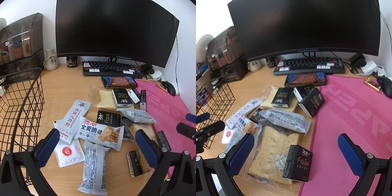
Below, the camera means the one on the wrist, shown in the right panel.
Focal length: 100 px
Point (369, 105) lies at a distance from the black Face tissue pack located at (298, 163) of about 24.5 cm.
The camera's distance to the keyboard located at (309, 66) comes out to 40.8 cm.
The pink mat located at (361, 125) and point (237, 43) are 66.7 cm apart.
Of the pink mat located at (361, 125) and point (237, 43), the lower depth value goes to the pink mat located at (361, 125).
In the comparison between the phone located at (306, 79) and the bagged bread slice located at (270, 152), the closer to the camera is the bagged bread slice.
Of point (344, 74) and the black Face tissue pack located at (298, 163), the one in front from the camera's view is the black Face tissue pack located at (298, 163).
